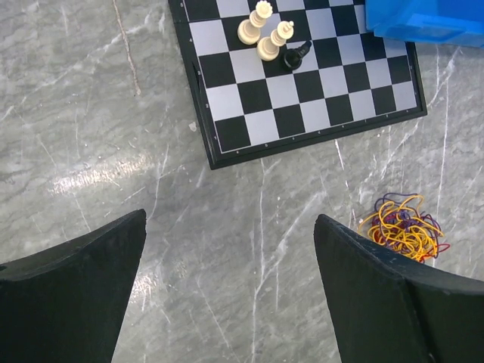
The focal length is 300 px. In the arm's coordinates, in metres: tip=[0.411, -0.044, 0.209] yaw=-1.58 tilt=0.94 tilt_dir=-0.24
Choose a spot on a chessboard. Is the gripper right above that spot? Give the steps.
Chessboard: at (357, 83)
Where the gripper would land: (187, 202)
Gap right in the picture ≈ 0.210 m
Gap up in the picture ≈ 0.152 m
Picture right, in the arm's axes = (cos(yaw), sin(yaw)) = (cos(-1.58), sin(-1.58)) = (-0.009, -1.000)
Picture up, in the arm's axes = (-sin(yaw), cos(yaw)) = (1.000, -0.009)
Move = gap right × picture right + gap up × picture up = 0.210 × (-0.009, -1.000) + 0.152 × (1.000, -0.009) = (0.150, -0.211) m
Target = tip + move = (0.411, -0.044) + (0.150, -0.211) = (0.561, -0.255) m
Length of the move = √(0.150² + (-0.211)²) = 0.259 m
Lined up (within 0.02 m)? 0.259 ≥ 0.02, so no
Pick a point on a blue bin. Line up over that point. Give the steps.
Blue bin: at (454, 22)
Where the gripper would land: (187, 202)
Gap right in the picture ≈ 0.299 m
Gap up in the picture ≈ 0.214 m
Picture right, in the arm's axes = (cos(yaw), sin(yaw)) = (cos(-1.58), sin(-1.58)) = (-0.009, -1.000)
Picture up, in the arm's axes = (-sin(yaw), cos(yaw)) = (1.000, -0.009)
Move = gap right × picture right + gap up × picture up = 0.299 × (-0.009, -1.000) + 0.214 × (1.000, -0.009) = (0.211, -0.301) m
Target = tip + move = (0.411, -0.044) + (0.211, -0.301) = (0.622, -0.345) m
Length of the move = √(0.211² + (-0.301)²) = 0.368 m
Lined up before the move (within 0.02 m)? 0.368 ≥ 0.02, so no
